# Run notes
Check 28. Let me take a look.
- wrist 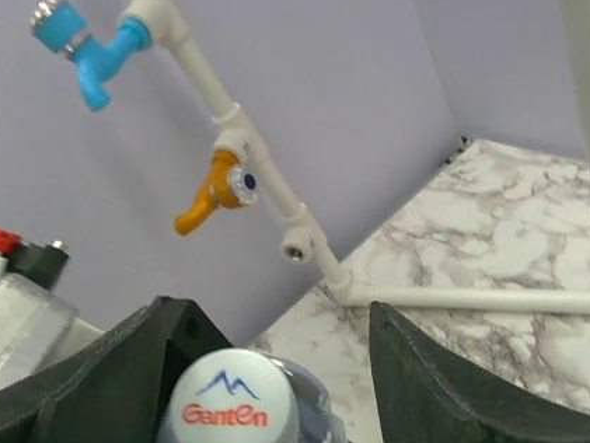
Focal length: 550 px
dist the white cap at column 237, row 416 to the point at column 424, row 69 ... 803 millimetres
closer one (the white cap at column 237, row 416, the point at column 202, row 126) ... the white cap at column 237, row 416
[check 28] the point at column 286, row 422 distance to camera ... 146 millimetres
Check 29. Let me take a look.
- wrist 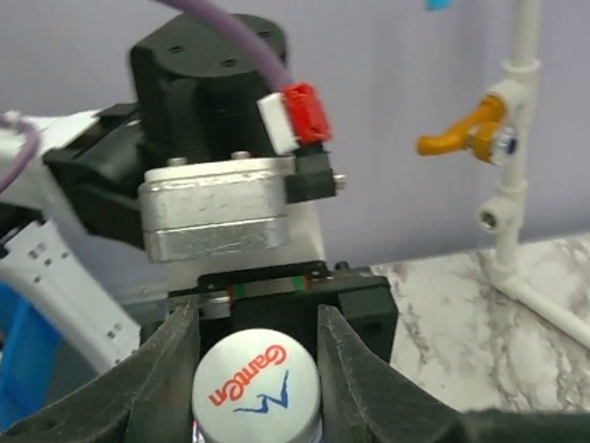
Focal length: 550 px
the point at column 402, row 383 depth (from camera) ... 89 millimetres
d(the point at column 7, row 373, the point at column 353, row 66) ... 559 millimetres
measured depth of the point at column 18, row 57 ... 632 millimetres
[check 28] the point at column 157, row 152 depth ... 670 millimetres
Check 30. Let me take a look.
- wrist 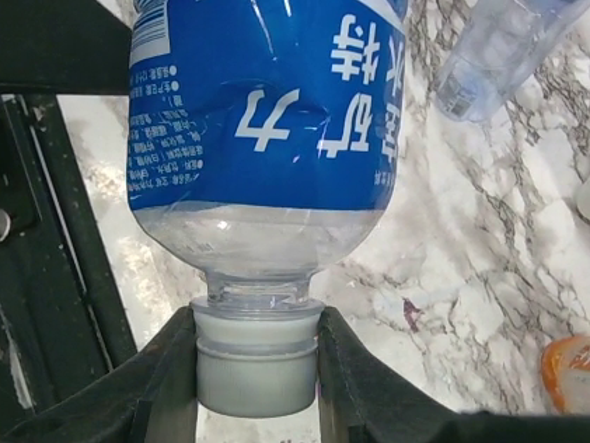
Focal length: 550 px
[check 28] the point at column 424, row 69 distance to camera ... 858 millimetres
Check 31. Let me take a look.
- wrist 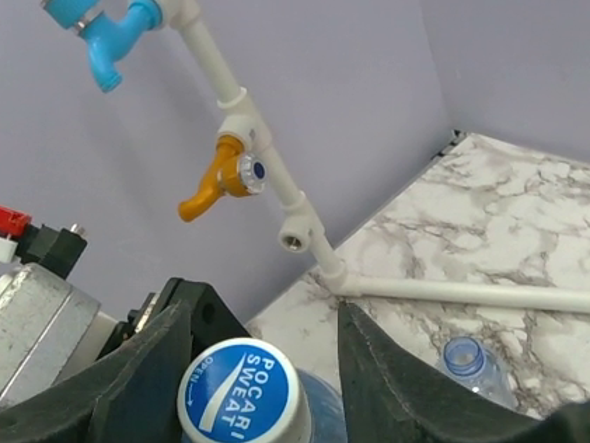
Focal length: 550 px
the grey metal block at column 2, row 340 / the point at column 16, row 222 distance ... 37 millimetres
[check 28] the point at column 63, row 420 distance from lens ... 81 millimetres
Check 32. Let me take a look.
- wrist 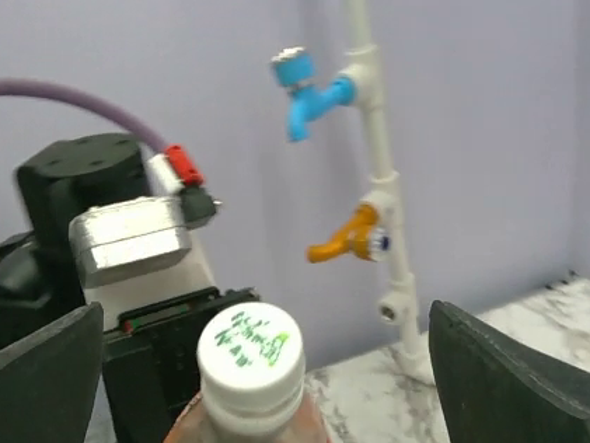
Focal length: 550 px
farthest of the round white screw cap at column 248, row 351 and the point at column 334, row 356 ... the point at column 334, row 356
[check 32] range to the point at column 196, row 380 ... 260 millimetres
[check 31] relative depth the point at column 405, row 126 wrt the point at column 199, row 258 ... 134 millimetres
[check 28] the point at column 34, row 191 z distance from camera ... 608 millimetres
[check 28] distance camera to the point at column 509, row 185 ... 787 millimetres
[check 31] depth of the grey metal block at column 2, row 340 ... 134 millimetres
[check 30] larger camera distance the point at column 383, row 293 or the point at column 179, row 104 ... the point at column 383, row 293
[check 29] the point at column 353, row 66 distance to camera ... 668 millimetres
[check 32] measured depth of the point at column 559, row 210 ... 909 millimetres
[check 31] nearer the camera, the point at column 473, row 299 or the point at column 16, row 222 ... the point at column 16, row 222
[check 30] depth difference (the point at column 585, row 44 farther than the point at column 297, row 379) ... 339 millimetres
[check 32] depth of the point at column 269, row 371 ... 152 millimetres
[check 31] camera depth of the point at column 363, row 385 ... 98 millimetres
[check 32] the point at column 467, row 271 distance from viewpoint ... 905 millimetres
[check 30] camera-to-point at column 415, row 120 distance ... 452 millimetres
